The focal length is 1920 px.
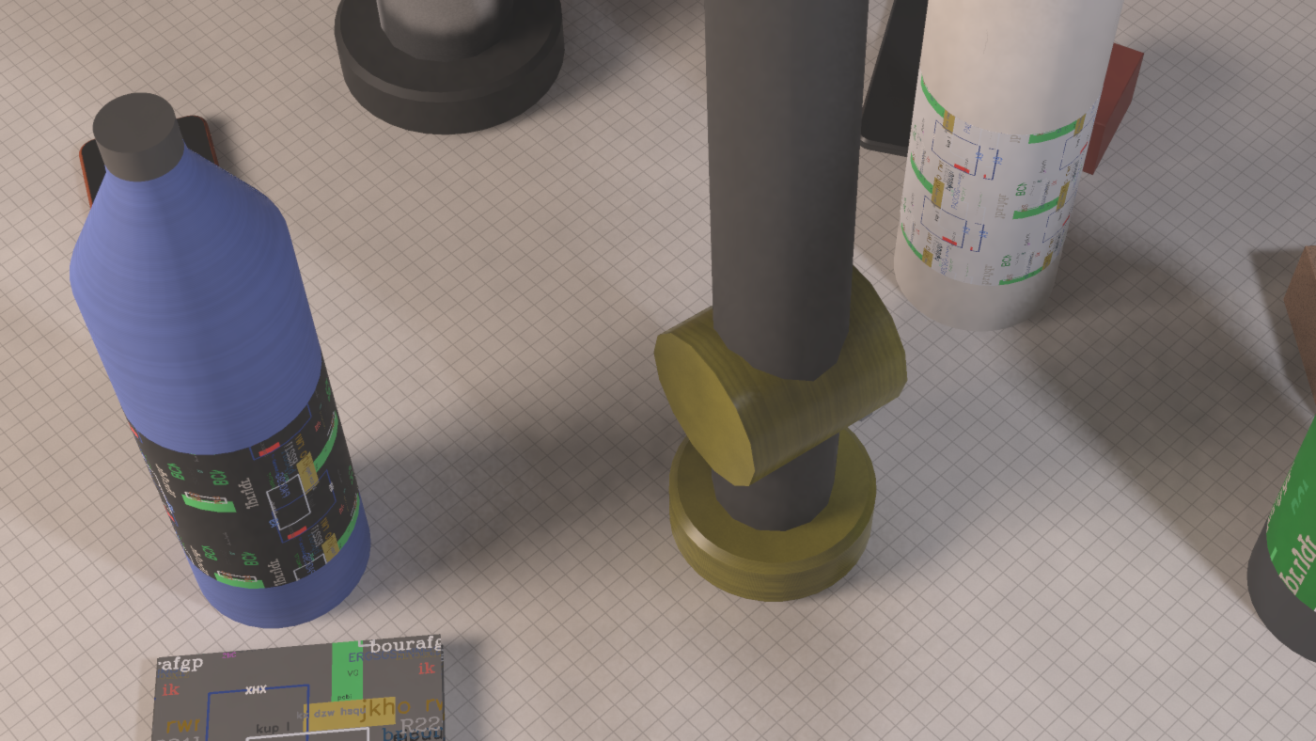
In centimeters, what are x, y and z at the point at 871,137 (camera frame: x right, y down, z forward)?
(12.2, -13.3, 110.0)

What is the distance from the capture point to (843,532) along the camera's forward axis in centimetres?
91.8

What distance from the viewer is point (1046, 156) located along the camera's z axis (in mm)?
919

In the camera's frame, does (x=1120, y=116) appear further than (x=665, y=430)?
Yes

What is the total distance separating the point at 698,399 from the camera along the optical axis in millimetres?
843

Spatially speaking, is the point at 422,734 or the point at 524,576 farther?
the point at 524,576

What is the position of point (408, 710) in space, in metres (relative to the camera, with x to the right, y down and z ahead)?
(-0.116, 0.158, 0.893)

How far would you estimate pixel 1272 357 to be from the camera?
101.6 centimetres

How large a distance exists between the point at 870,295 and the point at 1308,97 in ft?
1.398

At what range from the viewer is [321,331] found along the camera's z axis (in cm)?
103.6

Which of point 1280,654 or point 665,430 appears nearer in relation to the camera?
point 1280,654

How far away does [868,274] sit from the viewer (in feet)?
3.454

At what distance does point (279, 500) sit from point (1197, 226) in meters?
0.534

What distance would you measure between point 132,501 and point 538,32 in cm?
35.7

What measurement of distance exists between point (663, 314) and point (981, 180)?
0.198 meters

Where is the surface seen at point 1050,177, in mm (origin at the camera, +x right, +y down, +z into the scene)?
(191, -94, 934)

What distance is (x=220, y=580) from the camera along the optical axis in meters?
0.901

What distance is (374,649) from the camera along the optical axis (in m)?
0.911

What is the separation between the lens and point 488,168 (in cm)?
110.2

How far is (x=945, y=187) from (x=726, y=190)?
242 millimetres

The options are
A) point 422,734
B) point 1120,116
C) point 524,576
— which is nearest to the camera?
point 422,734

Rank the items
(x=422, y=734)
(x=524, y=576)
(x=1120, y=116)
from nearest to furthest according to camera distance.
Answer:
(x=422, y=734) → (x=524, y=576) → (x=1120, y=116)

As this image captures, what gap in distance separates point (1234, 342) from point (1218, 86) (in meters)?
0.188
